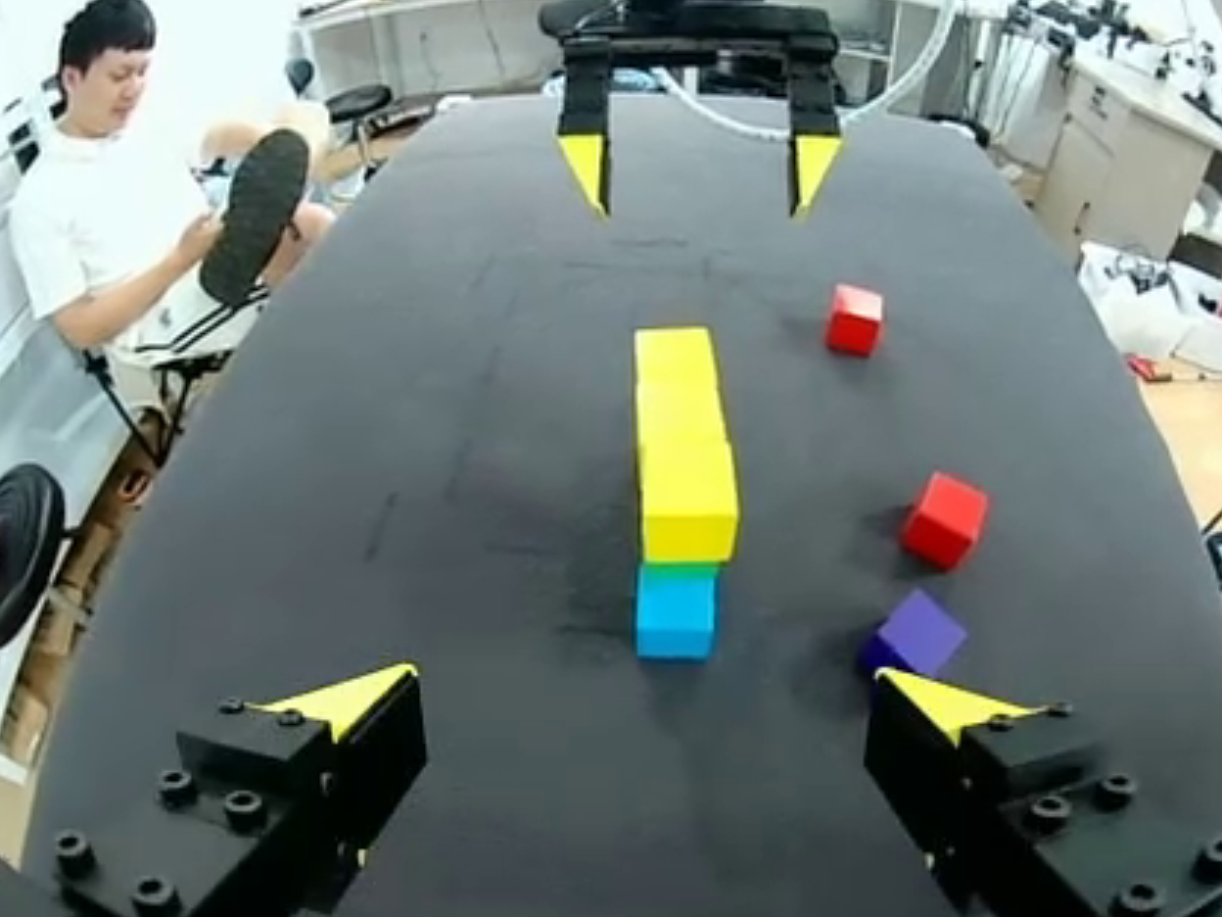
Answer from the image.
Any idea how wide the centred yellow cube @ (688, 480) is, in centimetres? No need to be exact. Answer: Something like 3 centimetres.
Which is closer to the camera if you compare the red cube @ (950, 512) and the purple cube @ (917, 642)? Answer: That would be the purple cube.
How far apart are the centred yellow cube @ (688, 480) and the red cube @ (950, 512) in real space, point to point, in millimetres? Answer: It comes to 143 millimetres.
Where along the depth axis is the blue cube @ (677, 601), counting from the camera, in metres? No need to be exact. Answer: Its depth is about 0.24 metres.
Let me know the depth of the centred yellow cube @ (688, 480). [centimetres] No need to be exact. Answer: Looks like 20 centimetres.
